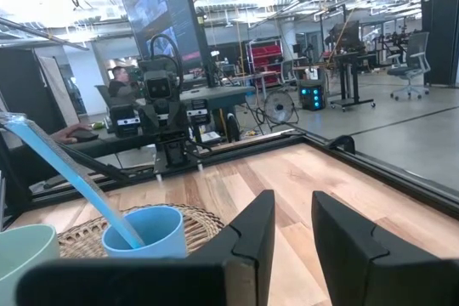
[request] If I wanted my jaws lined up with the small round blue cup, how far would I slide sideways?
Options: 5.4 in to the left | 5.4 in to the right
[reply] 5.4 in to the left
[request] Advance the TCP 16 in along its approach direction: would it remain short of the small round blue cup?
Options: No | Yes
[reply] No
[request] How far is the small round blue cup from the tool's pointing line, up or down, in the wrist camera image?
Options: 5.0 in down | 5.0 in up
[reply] 5.0 in down
